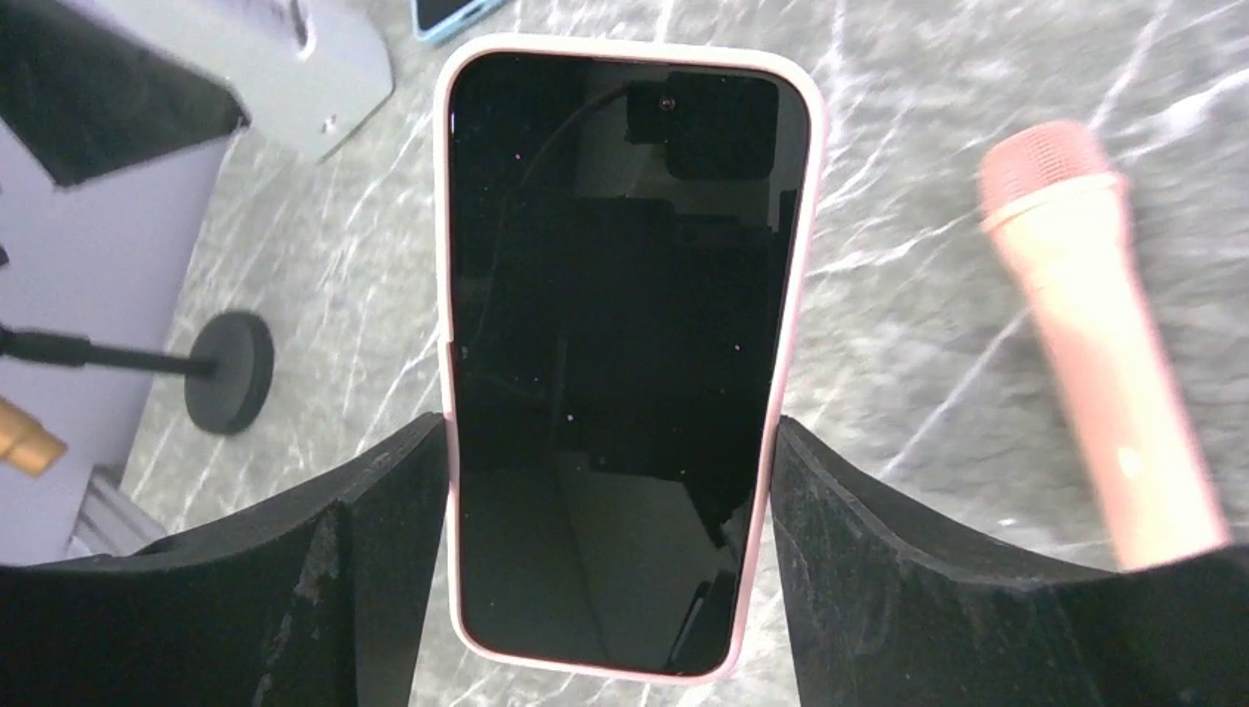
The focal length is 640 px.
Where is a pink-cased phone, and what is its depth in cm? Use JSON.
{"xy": [700, 58], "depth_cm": 11.5}
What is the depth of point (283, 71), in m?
0.468
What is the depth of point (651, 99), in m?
0.118
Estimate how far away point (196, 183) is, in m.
0.633
